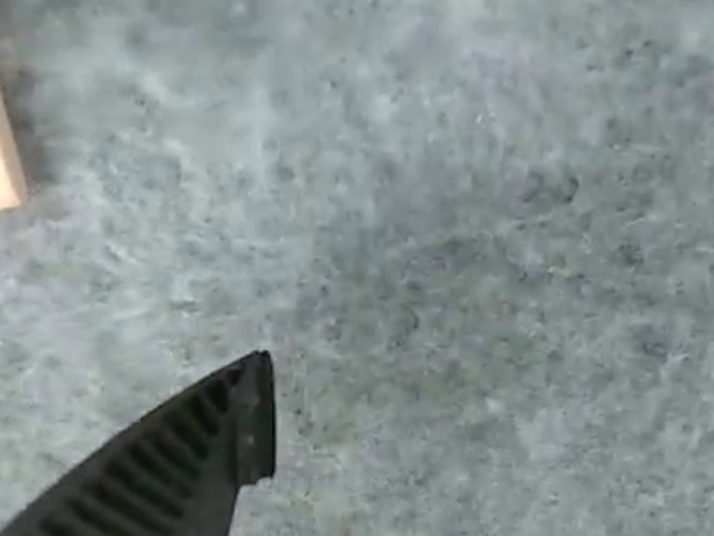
Q1. Let me check the distance from pixel x=78, y=125 to pixel x=365, y=435. (in centimetres) Round it.
A1. 8

Q2. Let me check the distance from pixel x=684, y=31 to pixel x=460, y=482. (in centimetres) Round it.
A2. 9

Q3. Let me check the distance from pixel x=375, y=157 to pixel x=296, y=499. (in centimetres) Round it.
A3. 7

Q4. distance camera pixel x=460, y=482
(in centimetres) Round it.
A4. 16

Q5. Depth reading at pixel x=365, y=435 (centimetres)? Round it.
A5. 16

Q6. At what distance from the camera does pixel x=684, y=31 appear (centimetres)? Round it.
A6. 15

Q7. Is pixel x=296, y=499 more than 10 cm from where the picture was taken? (Y/N)
A7. Y

Q8. Tell me the distance between the camera and pixel x=375, y=157. (in centimetres) Round it.
A8. 15

